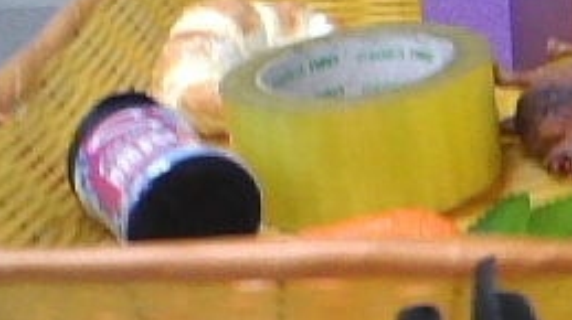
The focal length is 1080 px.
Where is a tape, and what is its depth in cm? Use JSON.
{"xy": [372, 118], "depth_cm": 39.2}
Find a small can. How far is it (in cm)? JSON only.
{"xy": [140, 168], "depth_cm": 36.1}
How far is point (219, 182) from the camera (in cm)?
36.6
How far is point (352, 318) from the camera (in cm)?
28.5
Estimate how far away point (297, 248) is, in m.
0.27
